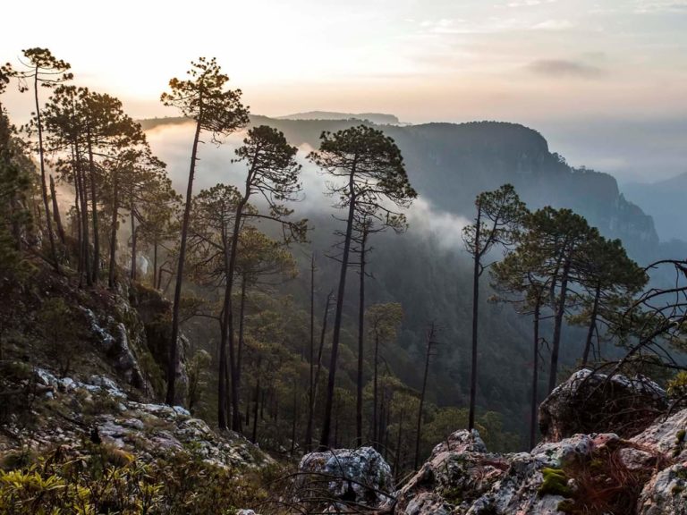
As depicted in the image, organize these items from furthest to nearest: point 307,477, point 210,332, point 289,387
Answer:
point 210,332
point 289,387
point 307,477

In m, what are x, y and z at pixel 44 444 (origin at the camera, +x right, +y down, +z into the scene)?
(-5.47, 3.42, 8.27)

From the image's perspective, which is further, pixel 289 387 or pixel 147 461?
pixel 289 387

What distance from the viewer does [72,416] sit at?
10281mm

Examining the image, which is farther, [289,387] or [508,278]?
[289,387]

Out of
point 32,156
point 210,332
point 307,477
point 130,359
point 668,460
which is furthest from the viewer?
point 210,332

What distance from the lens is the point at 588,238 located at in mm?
18266

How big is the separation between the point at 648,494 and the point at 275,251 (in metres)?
21.5

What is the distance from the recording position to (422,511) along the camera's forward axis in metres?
3.63

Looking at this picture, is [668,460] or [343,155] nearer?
[668,460]

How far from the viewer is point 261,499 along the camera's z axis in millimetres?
5766

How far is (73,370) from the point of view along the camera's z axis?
44.5 feet

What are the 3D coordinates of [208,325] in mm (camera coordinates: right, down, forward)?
(-17933, 9115, 60250)

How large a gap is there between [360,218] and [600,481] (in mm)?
16671

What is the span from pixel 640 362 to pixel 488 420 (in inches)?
1715

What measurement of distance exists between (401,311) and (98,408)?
22.5 meters

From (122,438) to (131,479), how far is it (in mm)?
7150

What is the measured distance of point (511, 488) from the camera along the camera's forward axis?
3270mm

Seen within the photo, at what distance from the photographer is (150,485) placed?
329cm

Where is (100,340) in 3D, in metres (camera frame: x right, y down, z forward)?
(-8.73, 2.98, 16.27)

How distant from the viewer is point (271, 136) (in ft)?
56.5

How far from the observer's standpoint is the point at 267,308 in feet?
196

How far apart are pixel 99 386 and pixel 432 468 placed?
40.5ft
